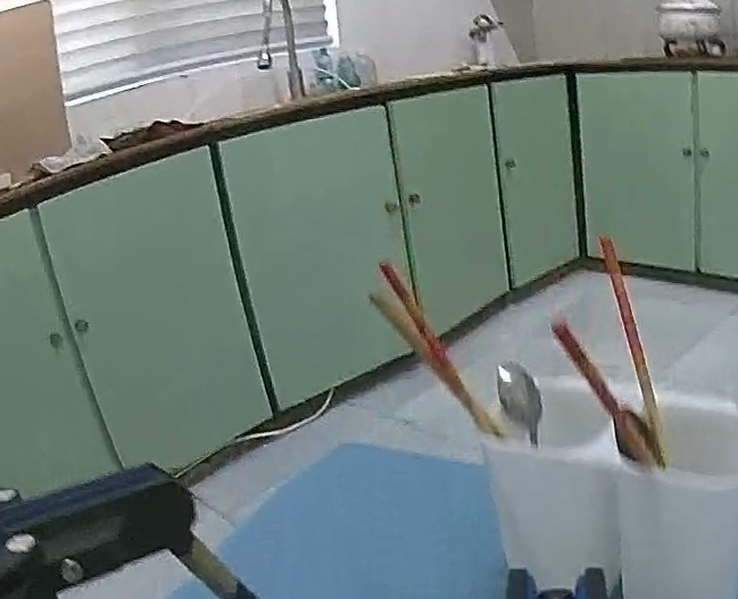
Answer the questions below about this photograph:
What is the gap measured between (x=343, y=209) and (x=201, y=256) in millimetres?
387

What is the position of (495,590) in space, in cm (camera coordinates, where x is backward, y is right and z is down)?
(-40.5, 7.5, 18.2)

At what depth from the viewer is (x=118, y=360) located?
1427mm

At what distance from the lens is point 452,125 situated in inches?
75.72

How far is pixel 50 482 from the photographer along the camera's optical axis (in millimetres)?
1341

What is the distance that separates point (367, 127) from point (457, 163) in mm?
343

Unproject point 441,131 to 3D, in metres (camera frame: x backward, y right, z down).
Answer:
(-1.895, 0.184, -0.467)

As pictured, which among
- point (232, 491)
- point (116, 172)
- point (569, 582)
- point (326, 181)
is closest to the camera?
point (569, 582)

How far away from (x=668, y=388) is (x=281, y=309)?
3.113ft

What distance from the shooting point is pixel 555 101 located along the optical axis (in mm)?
2232

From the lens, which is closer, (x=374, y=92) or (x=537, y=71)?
(x=374, y=92)

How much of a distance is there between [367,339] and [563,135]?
40.83 inches

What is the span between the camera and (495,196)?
208.4 centimetres

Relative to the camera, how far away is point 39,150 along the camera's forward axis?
1436 millimetres

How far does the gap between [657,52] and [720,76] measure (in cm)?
68.9

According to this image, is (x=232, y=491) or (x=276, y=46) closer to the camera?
(x=232, y=491)

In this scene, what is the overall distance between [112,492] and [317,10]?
89.97 inches

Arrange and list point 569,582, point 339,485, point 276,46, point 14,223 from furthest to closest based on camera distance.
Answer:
point 276,46, point 14,223, point 339,485, point 569,582

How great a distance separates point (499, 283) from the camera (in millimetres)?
2152

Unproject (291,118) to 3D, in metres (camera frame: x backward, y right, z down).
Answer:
(-1.597, -0.194, -0.421)

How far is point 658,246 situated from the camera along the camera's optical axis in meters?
2.203

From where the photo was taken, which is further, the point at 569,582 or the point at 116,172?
the point at 116,172

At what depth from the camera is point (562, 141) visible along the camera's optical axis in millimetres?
2278
